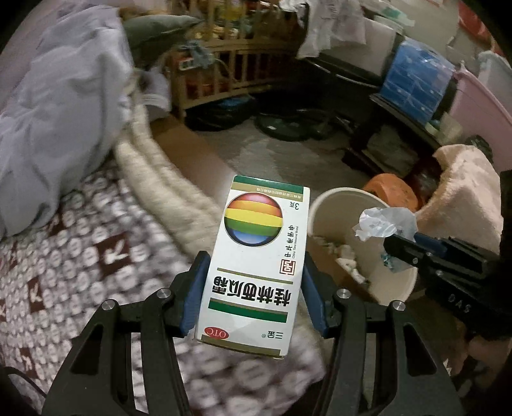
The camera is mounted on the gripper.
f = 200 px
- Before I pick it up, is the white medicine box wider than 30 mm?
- yep
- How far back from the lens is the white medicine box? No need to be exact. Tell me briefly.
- The camera is 102 mm from the white medicine box.
